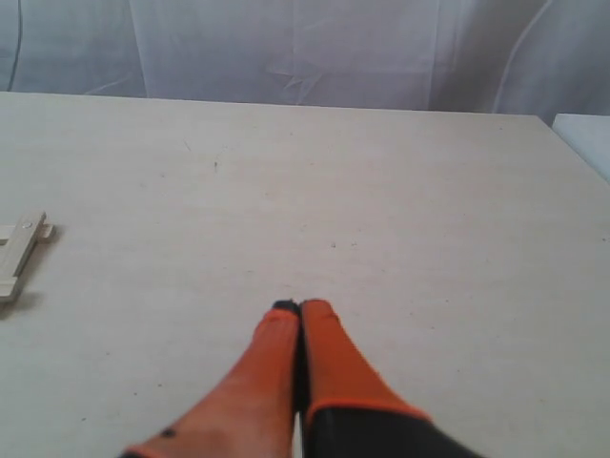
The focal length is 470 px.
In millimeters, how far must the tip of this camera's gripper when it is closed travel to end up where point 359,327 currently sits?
233

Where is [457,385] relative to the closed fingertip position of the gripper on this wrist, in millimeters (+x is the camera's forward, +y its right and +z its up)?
(187, 101, -83)

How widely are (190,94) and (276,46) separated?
0.170 m

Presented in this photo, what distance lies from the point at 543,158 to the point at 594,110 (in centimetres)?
30.6

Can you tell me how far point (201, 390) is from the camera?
0.972ft

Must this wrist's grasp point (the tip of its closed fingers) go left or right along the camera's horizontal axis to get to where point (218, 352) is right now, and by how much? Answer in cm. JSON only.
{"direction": "left", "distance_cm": 5.7}

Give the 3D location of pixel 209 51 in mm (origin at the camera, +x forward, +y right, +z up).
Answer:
(745, -149, 249)

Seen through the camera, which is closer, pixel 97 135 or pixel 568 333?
pixel 568 333

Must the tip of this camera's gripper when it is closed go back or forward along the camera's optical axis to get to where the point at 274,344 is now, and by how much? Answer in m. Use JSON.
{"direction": "back", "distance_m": 0.029}

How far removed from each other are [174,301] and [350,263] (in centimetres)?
14.6

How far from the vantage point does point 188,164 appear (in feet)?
1.714

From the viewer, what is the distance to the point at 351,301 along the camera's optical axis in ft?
1.192

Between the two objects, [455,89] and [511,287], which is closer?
[511,287]

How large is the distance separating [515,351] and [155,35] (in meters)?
0.662

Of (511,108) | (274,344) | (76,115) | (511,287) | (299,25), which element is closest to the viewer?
(274,344)

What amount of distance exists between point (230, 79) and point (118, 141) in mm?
269

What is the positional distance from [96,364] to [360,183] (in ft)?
1.005

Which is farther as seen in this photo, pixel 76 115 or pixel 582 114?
pixel 582 114

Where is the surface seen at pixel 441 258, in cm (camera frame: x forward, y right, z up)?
(41.1, 12.0, -4.3)

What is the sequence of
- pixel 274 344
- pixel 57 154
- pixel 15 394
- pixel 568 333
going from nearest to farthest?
1. pixel 274 344
2. pixel 15 394
3. pixel 568 333
4. pixel 57 154

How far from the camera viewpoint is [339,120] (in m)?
0.636

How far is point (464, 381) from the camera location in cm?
31.0

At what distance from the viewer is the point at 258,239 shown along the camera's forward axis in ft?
1.381

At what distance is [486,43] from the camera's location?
2.388 ft

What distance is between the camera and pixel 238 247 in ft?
1.345

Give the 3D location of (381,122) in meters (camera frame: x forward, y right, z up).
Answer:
(0.636, 0.106, 0.117)

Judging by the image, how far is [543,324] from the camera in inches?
13.96
